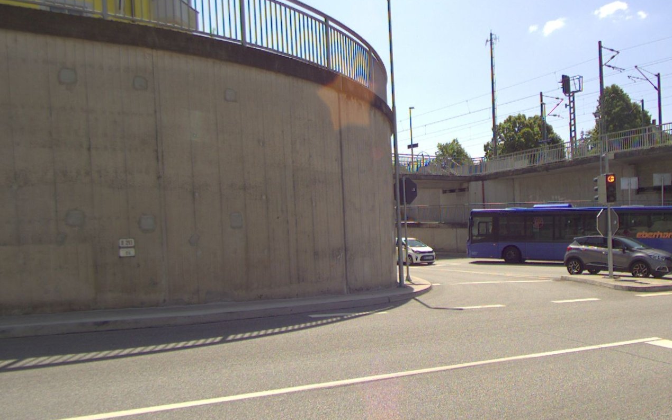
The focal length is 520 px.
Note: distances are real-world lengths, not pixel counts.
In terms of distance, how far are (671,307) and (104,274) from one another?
1044cm

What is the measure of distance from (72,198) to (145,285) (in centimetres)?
172

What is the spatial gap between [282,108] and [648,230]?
2190 centimetres

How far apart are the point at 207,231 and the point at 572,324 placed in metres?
6.41

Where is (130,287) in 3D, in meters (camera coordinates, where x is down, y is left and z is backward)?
(1.24, 3.38, -8.93)

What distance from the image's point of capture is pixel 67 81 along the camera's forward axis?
28.4 ft

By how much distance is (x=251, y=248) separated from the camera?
33.4ft

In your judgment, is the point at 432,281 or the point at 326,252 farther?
the point at 432,281

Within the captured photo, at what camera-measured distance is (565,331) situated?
741 cm

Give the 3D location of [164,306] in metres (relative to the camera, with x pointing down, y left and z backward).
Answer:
(1.50, 2.74, -8.67)

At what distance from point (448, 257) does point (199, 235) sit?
72.8 feet

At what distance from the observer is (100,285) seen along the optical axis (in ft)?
28.6

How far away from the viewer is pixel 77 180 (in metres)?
8.65

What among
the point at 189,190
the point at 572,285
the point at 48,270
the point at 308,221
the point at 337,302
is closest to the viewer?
the point at 48,270

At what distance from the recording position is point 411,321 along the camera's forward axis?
8.05 m

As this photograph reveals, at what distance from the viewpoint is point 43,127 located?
846cm

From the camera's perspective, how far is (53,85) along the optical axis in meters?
8.59

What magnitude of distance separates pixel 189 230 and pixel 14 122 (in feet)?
9.65

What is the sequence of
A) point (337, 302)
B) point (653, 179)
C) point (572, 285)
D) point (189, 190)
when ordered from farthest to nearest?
point (653, 179), point (572, 285), point (337, 302), point (189, 190)

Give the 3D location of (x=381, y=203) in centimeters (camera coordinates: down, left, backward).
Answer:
(-17, -131, -1481)

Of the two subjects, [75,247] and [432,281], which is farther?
[432,281]

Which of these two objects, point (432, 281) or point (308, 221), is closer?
point (308, 221)

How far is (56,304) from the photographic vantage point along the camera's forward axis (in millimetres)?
8397
